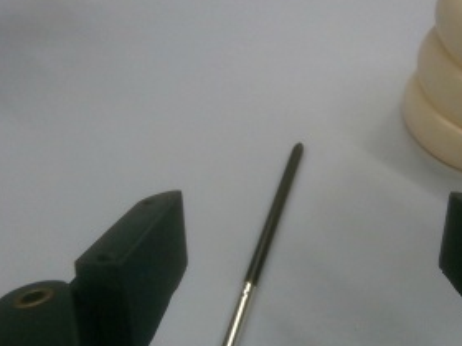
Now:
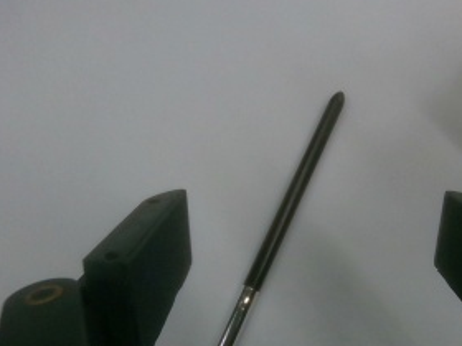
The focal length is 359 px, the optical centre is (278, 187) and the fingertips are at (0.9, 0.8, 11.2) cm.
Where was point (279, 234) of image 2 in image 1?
[266, 239]
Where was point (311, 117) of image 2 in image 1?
[280, 162]
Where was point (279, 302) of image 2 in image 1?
[273, 294]
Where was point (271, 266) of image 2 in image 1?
[263, 266]
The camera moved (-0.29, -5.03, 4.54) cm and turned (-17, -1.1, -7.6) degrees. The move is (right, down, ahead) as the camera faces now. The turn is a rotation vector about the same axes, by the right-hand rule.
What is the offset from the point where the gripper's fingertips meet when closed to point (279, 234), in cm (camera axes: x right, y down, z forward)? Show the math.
Match in image 1: (266, 239)
Lens distortion: small
Without the rotation = (266, 239) rotated by (17, 1.1, 7.6) degrees = (273, 130)
Shift in y = 130 - 234 = -104 px
Pixels from centre = 130 - 187 = -57 px
Depth = (focal length × move down - pixels from centre × move ahead) / shift = (359 × (-5.03) - (-57) × 4.54) / (-104) = (-1805.77 - (-258.78)) / (-104) = -1546.99 / (-104) = 14.9 cm
Right of the camera = (x - centre x) × depth / focal length = (279 - 278) × 14.9 / 359 = 0.0 cm
Down from the camera = (y - centre y) × depth / focal length = (234 - 187) × 14.9 / 359 = 2.0 cm
From the fingertips = (right, down, depth) - fingertips = (0.0, 2.0, 14.9) - (0.9, 0.8, 11.2) = (-0.9, 1.2, 3.7) cm
Would the fingertips close on that exact spot? no
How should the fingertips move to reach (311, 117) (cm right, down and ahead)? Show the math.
Match in image 1: (280, 162)
Lens distortion: small
Without the rotation = (280, 162) rotated by (17, 1.1, 7.6) degrees = (298, 51)
Shift in y = 51 - 117 = -66 px
Pixels from centre = 51 - 187 = -136 px
Depth = (focal length × move down - pixels from centre × move ahead) / shift = (359 × (-5.03) - (-136) × 4.54) / (-66) = (-1805.77 - (-617.44)) / (-66) = -1188.33 / (-66) = 18.0 cm
Right of the camera = (x - centre x) × depth / focal length = (311 - 278) × 18.0 / 359 = 1.7 cm
Down from the camera = (y - centre y) × depth / focal length = (117 - 187) × 18.0 / 359 = -3.5 cm
From the fingertips = (right, down, depth) - fingertips = (1.7, -3.5, 18.0) - (0.9, 0.8, 11.2) = (0.8, -4.3, 6.8) cm
Would the fingertips close on that exact spot? no
